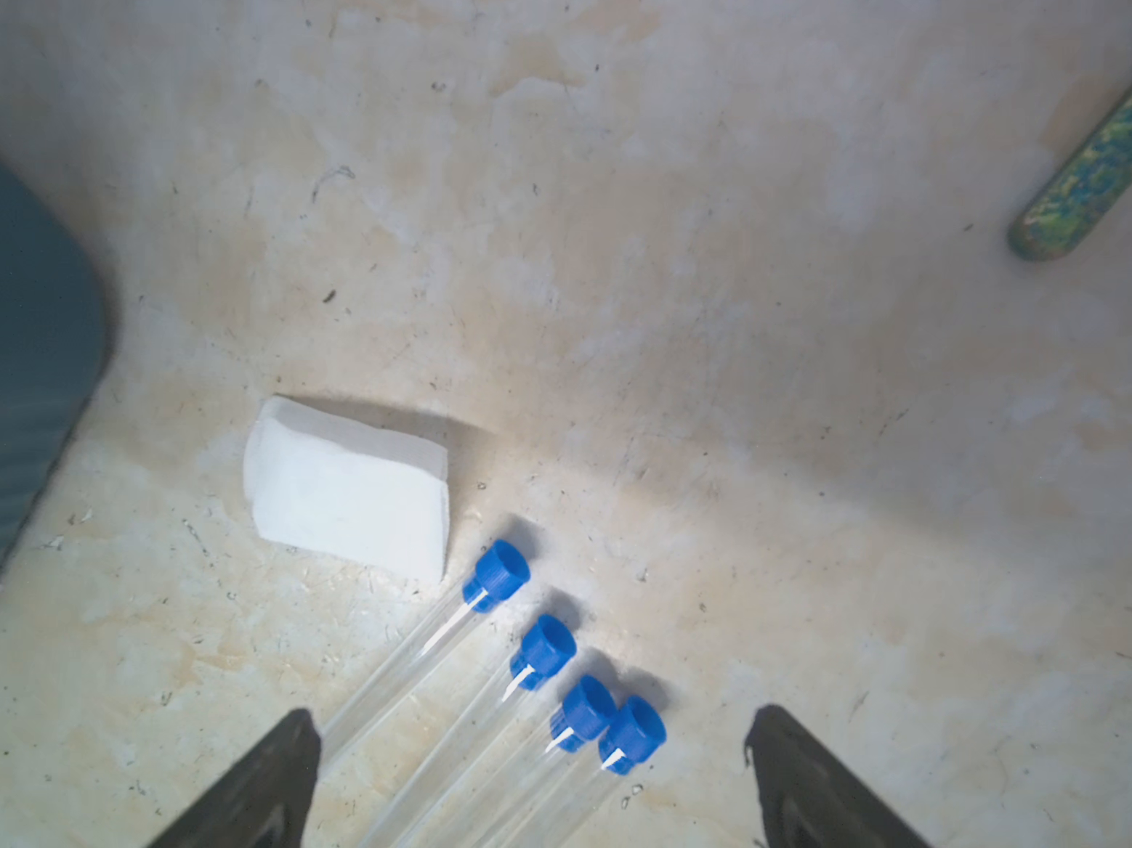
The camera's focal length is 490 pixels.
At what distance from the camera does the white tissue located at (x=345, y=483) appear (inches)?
6.8
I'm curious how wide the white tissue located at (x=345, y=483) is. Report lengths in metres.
0.048
